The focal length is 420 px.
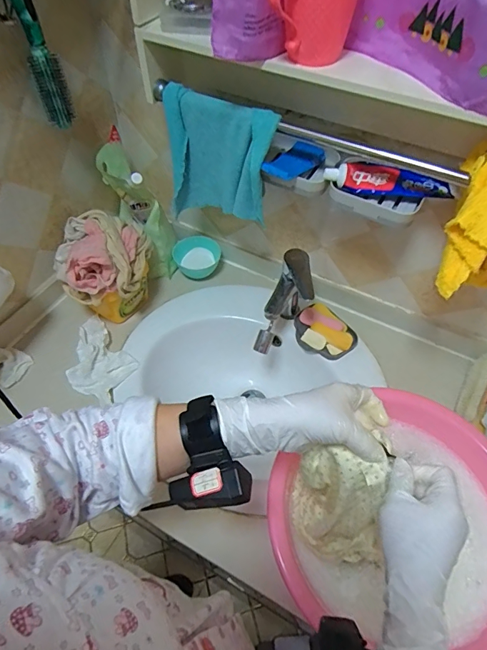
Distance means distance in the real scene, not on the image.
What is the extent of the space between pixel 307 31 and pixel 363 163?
180 millimetres

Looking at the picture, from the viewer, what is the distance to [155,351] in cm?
79.2

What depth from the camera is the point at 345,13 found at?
0.452 m

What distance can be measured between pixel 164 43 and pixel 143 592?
2.097 feet

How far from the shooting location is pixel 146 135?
0.809 metres

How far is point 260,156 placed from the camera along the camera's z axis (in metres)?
0.579

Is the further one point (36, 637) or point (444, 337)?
point (444, 337)

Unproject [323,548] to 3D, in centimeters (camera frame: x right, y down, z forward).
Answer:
(9.9, 27.5, 51.0)

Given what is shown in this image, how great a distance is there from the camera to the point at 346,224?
2.428 feet

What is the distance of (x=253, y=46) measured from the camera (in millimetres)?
483

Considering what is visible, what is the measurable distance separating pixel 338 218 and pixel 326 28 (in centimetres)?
32.0

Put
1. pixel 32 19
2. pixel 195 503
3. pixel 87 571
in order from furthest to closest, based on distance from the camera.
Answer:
pixel 32 19 → pixel 195 503 → pixel 87 571

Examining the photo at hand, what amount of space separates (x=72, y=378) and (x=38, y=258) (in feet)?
0.790

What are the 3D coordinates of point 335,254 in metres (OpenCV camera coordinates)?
(0.177, -0.136, 0.801)

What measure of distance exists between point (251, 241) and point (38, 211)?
0.404 m

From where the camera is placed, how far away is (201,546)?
602mm

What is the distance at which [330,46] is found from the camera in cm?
47.8

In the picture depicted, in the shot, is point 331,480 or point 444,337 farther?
point 444,337

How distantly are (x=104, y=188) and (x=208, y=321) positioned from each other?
1.093ft

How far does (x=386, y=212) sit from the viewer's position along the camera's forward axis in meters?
0.572

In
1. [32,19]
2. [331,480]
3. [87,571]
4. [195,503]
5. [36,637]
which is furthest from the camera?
[32,19]

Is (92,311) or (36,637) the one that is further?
(92,311)

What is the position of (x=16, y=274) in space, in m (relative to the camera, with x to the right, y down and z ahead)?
(-0.413, -0.091, 0.754)
